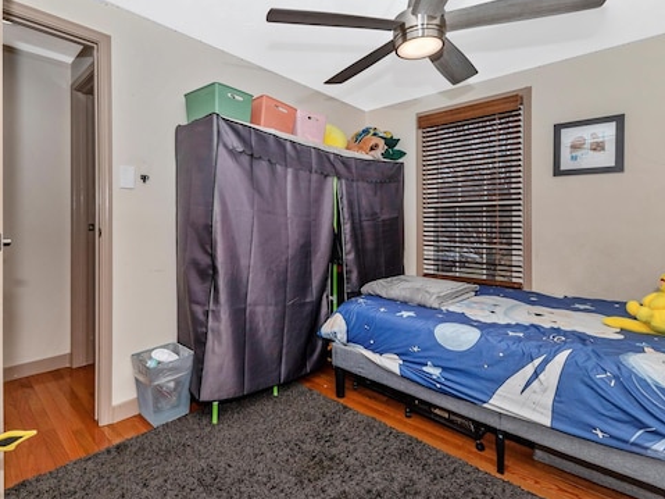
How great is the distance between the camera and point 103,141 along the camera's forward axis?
2.04 meters

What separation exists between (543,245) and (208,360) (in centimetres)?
258

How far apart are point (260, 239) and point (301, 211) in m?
0.39

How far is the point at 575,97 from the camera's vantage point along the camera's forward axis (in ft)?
9.22

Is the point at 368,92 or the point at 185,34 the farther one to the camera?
the point at 368,92

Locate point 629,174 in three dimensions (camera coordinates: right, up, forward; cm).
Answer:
(202, 53, 266)

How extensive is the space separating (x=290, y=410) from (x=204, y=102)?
1939mm

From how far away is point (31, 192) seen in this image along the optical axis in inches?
105

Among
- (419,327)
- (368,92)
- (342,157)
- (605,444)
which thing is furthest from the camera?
(368,92)

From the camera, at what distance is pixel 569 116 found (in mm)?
2839

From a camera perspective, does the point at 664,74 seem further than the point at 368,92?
No

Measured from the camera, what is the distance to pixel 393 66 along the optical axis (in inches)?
113

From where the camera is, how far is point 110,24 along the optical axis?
2005 mm

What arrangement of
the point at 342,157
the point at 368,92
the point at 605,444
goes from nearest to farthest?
the point at 605,444
the point at 342,157
the point at 368,92

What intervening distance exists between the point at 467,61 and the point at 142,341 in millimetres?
2445

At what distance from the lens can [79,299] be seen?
113 inches

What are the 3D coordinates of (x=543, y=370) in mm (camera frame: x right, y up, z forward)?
(902, -511, 1727)

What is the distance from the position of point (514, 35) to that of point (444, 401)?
2322 mm

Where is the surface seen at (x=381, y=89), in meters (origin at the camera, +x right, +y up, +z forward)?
(0.44, 1.47, 3.35)

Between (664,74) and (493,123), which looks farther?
(493,123)

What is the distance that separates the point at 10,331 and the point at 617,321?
12.6 ft

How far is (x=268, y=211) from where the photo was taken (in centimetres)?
229

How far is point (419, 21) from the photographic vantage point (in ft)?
5.14
